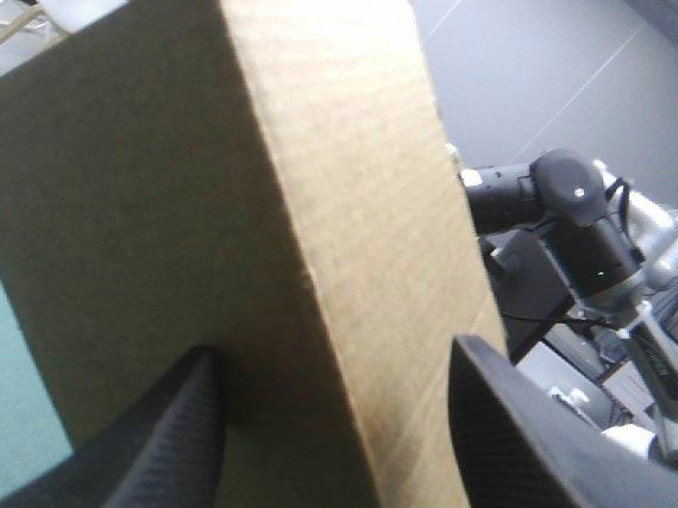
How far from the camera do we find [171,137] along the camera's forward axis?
107mm

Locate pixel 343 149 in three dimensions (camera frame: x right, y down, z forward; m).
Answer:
(0.001, -0.024, 0.133)

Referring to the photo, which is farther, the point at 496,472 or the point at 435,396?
the point at 435,396

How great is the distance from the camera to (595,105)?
304.3 cm

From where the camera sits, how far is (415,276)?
16.3 cm

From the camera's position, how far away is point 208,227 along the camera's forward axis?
0.362 feet

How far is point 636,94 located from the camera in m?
3.042

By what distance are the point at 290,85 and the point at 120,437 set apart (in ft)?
0.230

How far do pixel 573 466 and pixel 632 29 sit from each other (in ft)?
11.216

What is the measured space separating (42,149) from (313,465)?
0.276 feet

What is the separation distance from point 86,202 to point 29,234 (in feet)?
0.062

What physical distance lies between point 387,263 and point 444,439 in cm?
4.9

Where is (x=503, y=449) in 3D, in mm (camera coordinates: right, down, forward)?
(24, 29, 90)

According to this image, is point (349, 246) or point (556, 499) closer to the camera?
point (556, 499)

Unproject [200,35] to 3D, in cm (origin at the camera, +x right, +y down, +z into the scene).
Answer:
(-2.4, -3.8, 9.9)

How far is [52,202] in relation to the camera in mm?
122

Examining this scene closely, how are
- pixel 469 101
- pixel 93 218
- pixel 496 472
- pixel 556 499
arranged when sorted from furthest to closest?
pixel 469 101, pixel 93 218, pixel 496 472, pixel 556 499

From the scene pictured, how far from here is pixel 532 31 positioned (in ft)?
9.532

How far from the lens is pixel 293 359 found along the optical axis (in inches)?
4.43

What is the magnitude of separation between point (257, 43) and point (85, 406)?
0.092m

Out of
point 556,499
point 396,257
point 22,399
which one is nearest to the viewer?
point 556,499

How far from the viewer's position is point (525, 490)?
0.266 ft

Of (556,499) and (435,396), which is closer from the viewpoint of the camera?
(556,499)
